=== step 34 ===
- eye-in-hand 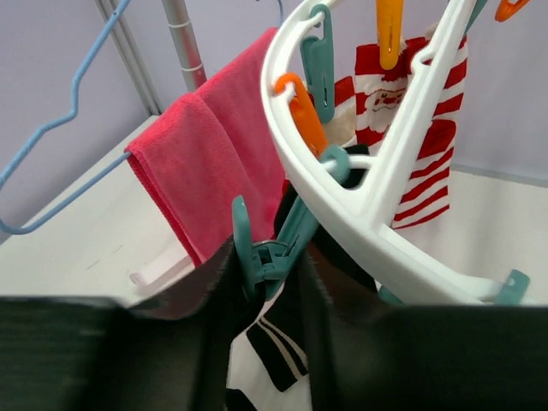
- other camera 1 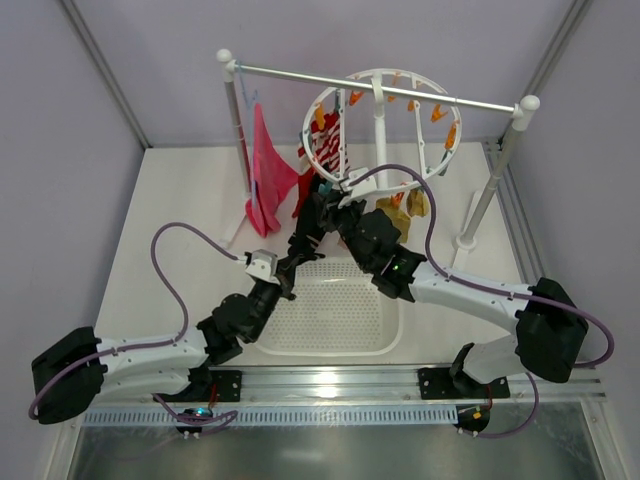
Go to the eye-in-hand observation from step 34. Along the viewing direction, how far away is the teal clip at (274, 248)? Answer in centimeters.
13.3
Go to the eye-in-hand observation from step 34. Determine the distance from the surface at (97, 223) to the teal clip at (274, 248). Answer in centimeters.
54.7
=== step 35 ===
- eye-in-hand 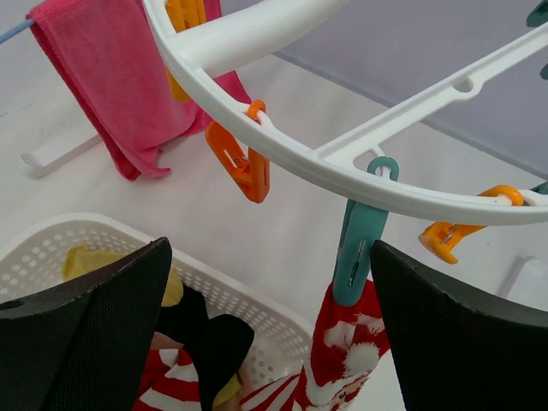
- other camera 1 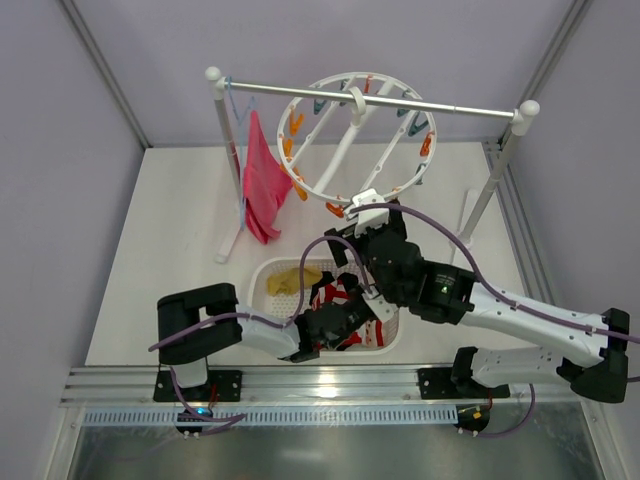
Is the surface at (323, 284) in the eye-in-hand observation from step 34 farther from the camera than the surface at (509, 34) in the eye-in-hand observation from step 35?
Nope.
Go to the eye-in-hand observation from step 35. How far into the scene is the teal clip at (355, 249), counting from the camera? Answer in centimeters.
13.7
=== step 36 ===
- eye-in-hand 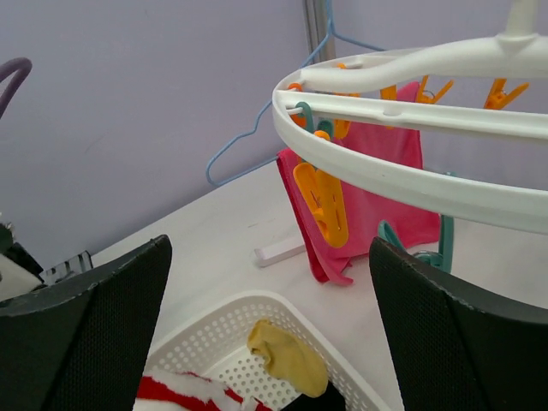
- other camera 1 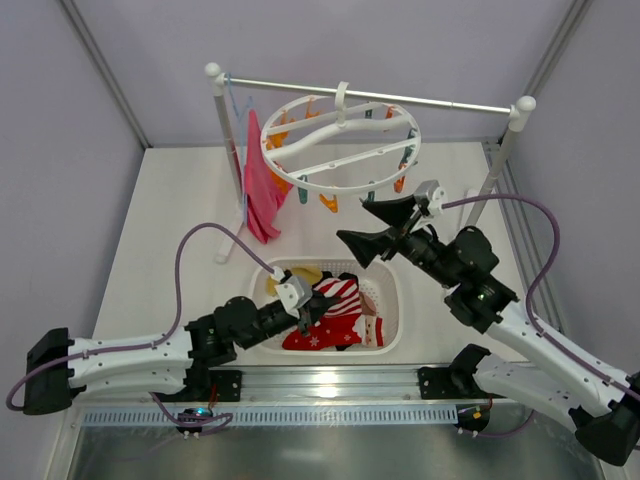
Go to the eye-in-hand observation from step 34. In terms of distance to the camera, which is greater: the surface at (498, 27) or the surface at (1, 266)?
surface at (1, 266)
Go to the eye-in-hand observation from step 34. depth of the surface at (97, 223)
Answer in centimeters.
58.3
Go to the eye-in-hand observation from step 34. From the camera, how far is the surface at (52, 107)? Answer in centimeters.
62.6
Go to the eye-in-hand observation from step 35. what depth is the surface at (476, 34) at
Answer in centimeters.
51.6
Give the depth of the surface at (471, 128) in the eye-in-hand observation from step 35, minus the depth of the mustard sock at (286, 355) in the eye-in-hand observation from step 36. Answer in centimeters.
20.6
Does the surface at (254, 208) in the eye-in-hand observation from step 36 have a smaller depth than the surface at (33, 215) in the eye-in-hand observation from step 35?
Nope.
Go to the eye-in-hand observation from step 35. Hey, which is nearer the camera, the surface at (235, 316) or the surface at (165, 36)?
surface at (165, 36)
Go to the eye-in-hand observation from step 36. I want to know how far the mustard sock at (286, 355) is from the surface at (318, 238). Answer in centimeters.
16.8
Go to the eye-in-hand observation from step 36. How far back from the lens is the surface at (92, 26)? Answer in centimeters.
60.7
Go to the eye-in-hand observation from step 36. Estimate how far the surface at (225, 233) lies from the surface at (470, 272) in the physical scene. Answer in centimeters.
45.8
